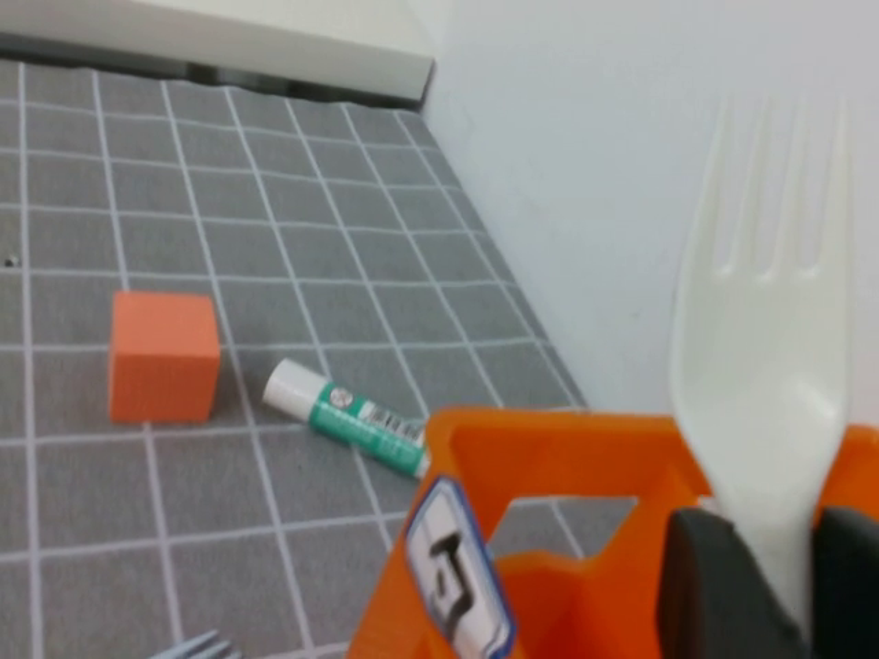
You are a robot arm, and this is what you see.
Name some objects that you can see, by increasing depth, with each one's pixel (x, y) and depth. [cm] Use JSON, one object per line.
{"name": "orange plastic container", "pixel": [602, 606], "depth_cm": 26.5}
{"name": "orange cube", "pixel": [164, 359], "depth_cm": 31.2}
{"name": "green glue stick", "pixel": [328, 408], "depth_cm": 35.0}

